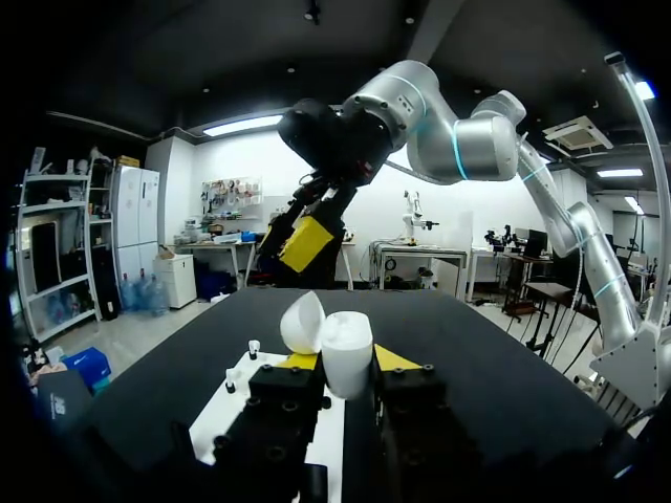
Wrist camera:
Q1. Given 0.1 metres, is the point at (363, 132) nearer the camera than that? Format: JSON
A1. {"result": false}

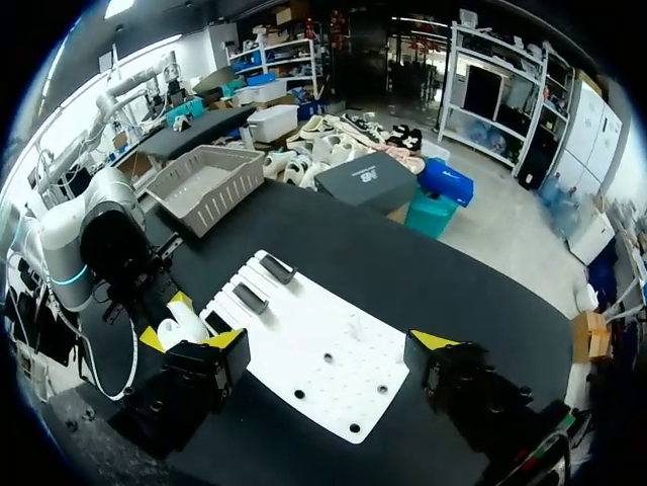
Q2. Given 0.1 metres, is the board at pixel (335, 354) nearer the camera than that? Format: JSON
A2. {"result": false}

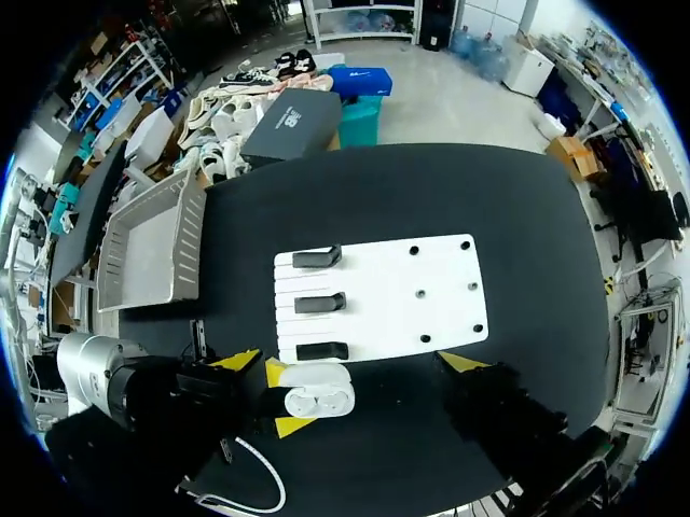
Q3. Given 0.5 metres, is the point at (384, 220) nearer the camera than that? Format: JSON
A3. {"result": true}

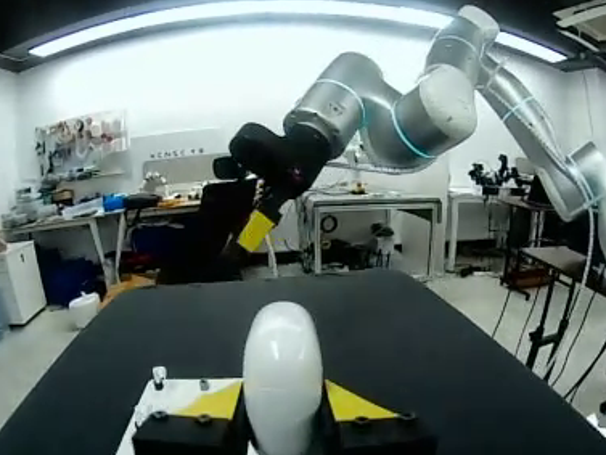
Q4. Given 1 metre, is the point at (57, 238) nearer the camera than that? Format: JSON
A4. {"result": false}

